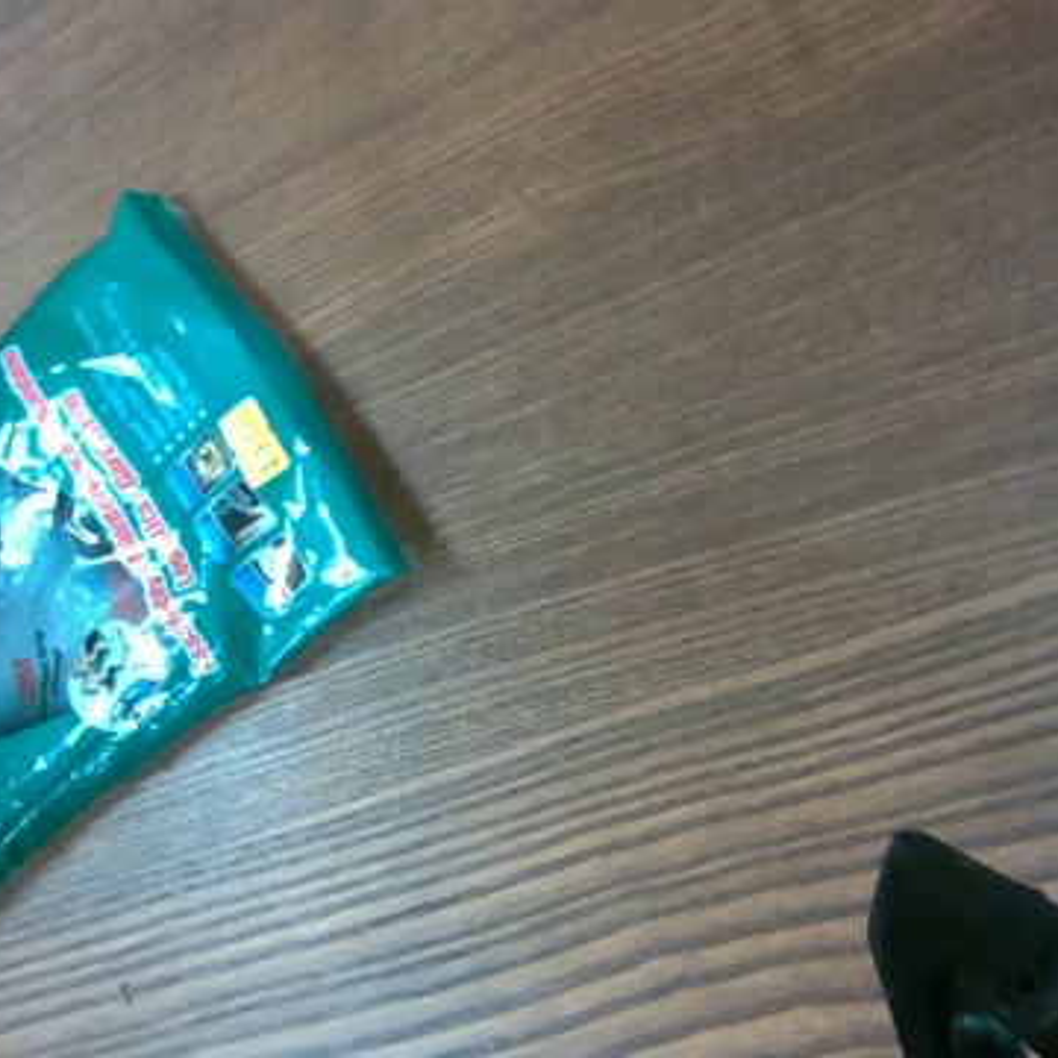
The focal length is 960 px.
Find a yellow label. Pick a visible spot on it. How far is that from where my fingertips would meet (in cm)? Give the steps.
Where the fingertips would meet: at (411, 878), depth ≈ 9.5 cm
Yellow label: at (251, 436), depth ≈ 24.4 cm
Ahead = object depth - fingertip depth = 24.4 - 9.5 = 14.9 cm
Right of the fingertips ≈ -4.1 cm
Down from the fingertips ≈ -5.8 cm
Distance = √(ahead² + right² + down²) = √(14.9² + (-4.1)² + (-5.8)²) = 16.5 cm
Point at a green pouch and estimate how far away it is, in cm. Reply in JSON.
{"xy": [119, 527], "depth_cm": 25.8}
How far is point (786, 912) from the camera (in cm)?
20.8
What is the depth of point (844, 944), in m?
0.20
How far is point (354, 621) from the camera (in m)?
0.25
